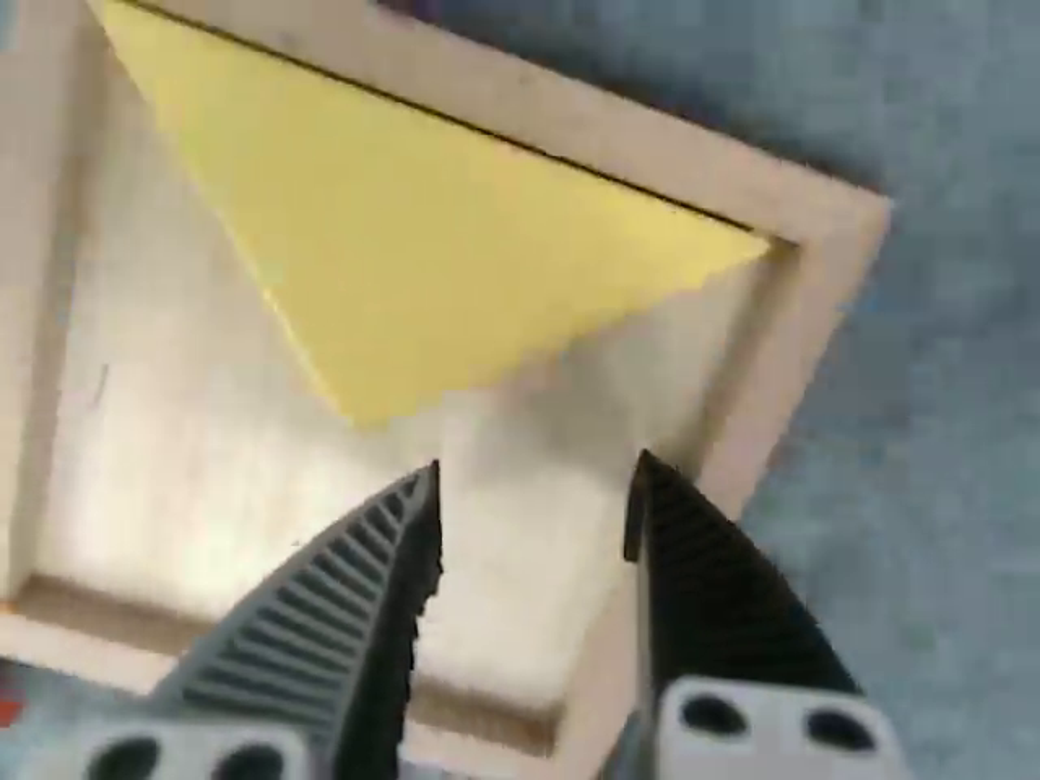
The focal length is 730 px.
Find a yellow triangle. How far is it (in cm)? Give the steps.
Location: (424, 252)
Opposite edges: (332, 400), (437, 117)
Apparent span = sqrt((437 - 332)^2 + (400 - 117)^2) = 302 px
Real span: about 4.5 cm
Distance = focal length * real span / apparent span = 730 * 4.5 / 302 = 10.9 cm
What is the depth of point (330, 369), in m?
0.114
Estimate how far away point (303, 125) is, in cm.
10.2
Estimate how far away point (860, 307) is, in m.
0.114
